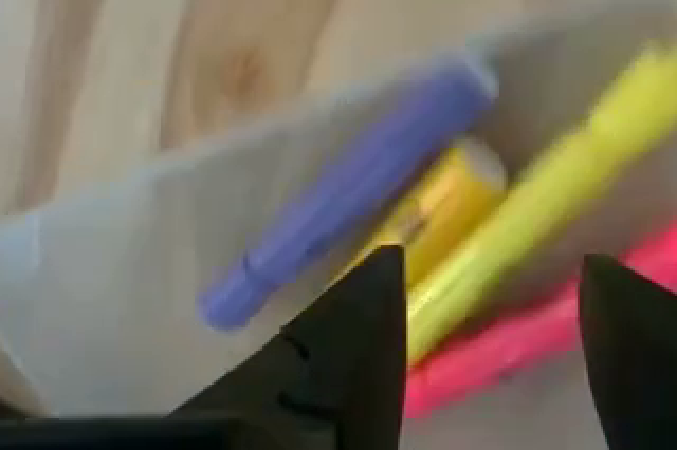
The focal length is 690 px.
Input: If the image were mirrored left-to-right, which side would the purple marker @ (438, 110) be on relative to the pink marker @ (673, 258), left or right?
[1] right [2] left
Output: 1
Input: Would shifting the gripper to the left, as the camera sees it, shrink its sideways misalignment with the pink marker @ (673, 258)?
[1] yes [2] no
Output: 2
